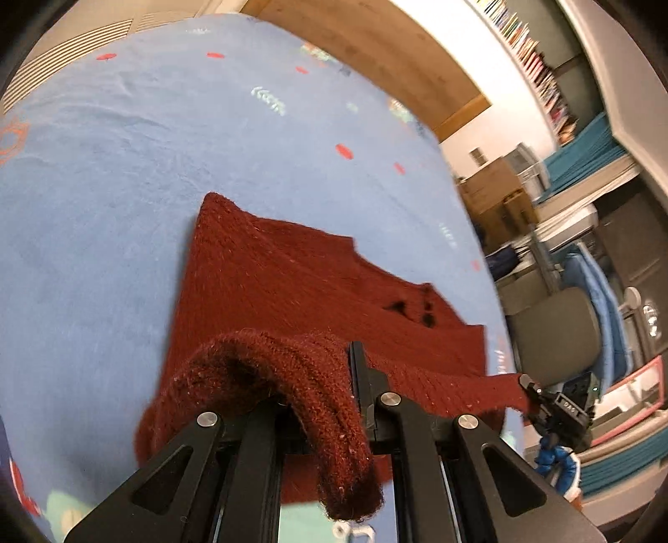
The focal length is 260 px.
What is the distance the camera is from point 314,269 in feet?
0.942

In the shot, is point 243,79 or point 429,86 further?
point 429,86

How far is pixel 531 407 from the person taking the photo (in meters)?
0.304

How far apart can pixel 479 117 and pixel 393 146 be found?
4.222 ft

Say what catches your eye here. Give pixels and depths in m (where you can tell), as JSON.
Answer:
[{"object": "dark red knitted sweater", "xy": [292, 284], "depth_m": 0.250}, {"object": "grey chair", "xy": [555, 326]}, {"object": "wooden headboard", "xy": [376, 46]}, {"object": "blue bedspread", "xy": [125, 167]}]

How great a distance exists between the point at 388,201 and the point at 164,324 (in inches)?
20.09

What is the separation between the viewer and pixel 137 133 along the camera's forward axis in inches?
8.68

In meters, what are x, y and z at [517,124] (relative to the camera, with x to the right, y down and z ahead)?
(1.418, -1.215, 1.333)

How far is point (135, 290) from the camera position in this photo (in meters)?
0.170

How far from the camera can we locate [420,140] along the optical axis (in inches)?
45.98

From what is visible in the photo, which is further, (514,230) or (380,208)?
(514,230)

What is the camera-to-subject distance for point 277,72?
21.63 inches

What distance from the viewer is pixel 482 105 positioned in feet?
4.140

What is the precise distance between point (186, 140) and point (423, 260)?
1.658 feet

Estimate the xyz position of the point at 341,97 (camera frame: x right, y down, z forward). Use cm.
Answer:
(2.6, -64.9, 74.2)

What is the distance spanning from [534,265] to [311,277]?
1.945 metres

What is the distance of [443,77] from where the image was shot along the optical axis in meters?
1.157

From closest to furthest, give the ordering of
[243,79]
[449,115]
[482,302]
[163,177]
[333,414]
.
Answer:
[333,414]
[163,177]
[243,79]
[482,302]
[449,115]
